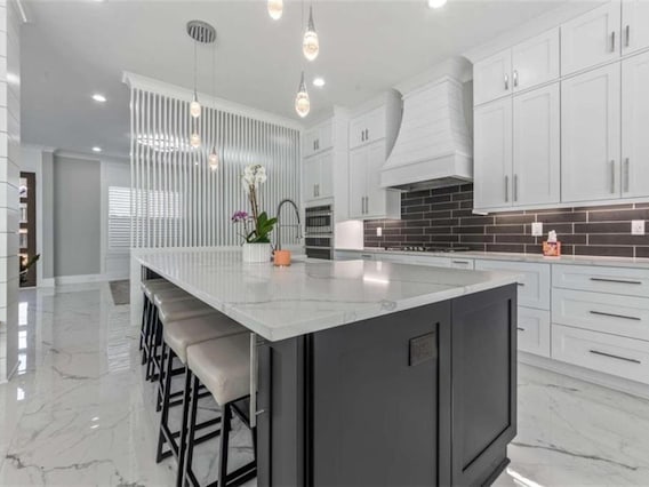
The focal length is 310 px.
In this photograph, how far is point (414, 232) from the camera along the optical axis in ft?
13.5

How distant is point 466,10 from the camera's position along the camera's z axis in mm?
2502

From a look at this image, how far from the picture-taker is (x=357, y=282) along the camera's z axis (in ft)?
4.02

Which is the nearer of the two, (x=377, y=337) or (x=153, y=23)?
(x=377, y=337)

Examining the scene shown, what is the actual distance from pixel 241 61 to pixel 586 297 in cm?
381

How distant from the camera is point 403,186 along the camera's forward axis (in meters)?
3.86

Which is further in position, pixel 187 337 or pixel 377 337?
pixel 187 337

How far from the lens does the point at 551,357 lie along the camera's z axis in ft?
7.75

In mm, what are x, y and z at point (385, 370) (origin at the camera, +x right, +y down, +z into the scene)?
(178, 367, 887)

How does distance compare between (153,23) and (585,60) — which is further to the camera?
(153,23)

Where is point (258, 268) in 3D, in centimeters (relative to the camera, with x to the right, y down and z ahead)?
(-38, 15, 184)

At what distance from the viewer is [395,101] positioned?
162 inches

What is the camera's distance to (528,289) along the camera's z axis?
2.47 m

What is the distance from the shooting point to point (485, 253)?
309 centimetres

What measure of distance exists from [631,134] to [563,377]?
6.09 ft

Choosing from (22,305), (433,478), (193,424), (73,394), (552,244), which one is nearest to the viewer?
(433,478)

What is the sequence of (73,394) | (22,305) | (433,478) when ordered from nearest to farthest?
(433,478) → (73,394) → (22,305)

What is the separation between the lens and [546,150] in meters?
2.57

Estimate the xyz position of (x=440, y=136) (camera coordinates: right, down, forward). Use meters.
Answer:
(1.23, -1.13, 3.24)

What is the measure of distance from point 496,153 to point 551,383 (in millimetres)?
2014

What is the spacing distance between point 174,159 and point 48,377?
262cm

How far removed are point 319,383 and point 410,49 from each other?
3365 millimetres

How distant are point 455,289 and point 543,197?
2.19 m
